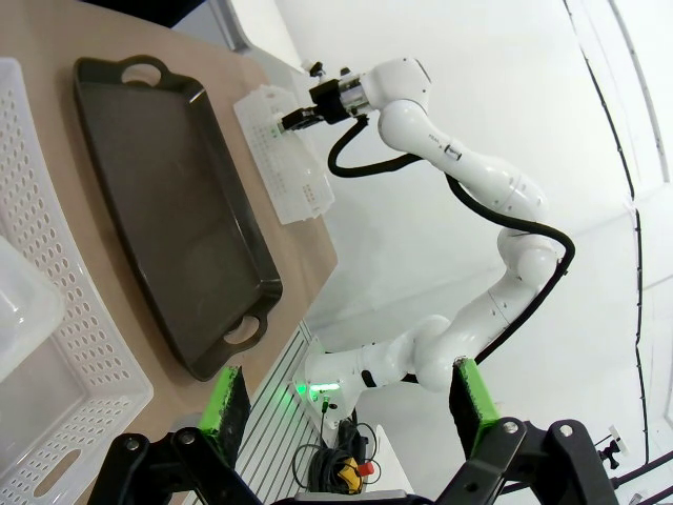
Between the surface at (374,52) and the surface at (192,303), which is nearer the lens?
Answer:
The surface at (192,303).
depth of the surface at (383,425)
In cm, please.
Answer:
Around 191.6 centimetres.
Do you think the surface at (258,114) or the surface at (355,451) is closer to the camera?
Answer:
The surface at (258,114).
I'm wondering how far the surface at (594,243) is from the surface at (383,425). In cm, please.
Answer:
Around 141.5 centimetres.
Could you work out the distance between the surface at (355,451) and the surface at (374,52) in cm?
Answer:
Around 145.9 centimetres.
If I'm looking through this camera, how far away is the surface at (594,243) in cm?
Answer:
Around 146.6 centimetres.
